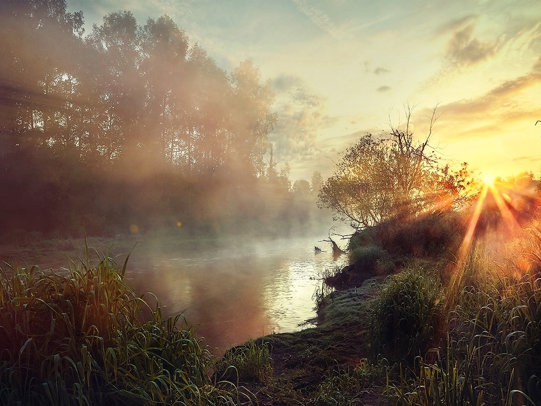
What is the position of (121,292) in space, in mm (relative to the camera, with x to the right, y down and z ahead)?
(-1682, 1006, 3766)

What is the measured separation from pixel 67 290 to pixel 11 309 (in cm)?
50

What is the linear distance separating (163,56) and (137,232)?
61.2ft

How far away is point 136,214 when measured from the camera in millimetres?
31062

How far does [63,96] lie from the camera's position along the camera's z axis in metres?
26.5

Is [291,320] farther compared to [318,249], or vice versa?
[318,249]

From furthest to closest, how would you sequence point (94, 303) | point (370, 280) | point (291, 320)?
point (370, 280) → point (291, 320) → point (94, 303)

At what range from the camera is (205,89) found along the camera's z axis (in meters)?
38.5

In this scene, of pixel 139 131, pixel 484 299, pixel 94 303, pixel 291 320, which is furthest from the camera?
pixel 139 131

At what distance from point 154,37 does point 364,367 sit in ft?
125

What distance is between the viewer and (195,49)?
3899cm

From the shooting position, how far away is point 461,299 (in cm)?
525

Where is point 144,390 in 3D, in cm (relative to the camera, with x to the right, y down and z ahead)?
(-119, 177, 315)

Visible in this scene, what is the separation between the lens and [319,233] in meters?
58.3

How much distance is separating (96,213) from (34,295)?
26302 millimetres

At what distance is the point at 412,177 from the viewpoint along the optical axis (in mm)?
20070

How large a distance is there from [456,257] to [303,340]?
4.94 metres

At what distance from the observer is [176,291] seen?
542 inches

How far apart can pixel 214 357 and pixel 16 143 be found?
2371cm

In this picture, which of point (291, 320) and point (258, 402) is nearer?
point (258, 402)

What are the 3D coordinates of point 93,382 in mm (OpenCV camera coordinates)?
(-1721, 1752, 3255)

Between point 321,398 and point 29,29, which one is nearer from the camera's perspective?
point 321,398

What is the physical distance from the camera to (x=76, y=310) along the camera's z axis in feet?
11.6
